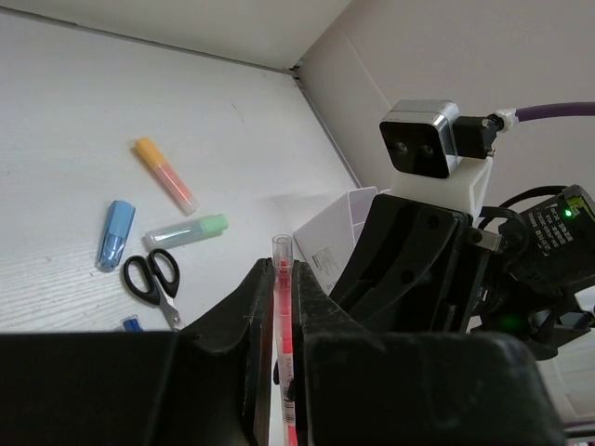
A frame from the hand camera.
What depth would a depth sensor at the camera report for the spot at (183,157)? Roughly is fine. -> Roughly 0.54 metres.
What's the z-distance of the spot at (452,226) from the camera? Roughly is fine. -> Maybe 0.19 metres.
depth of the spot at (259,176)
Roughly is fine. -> The camera is 0.64 metres from the spot at (259,176).
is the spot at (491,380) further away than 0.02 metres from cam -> yes
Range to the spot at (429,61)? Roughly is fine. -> The depth is 0.77 metres.
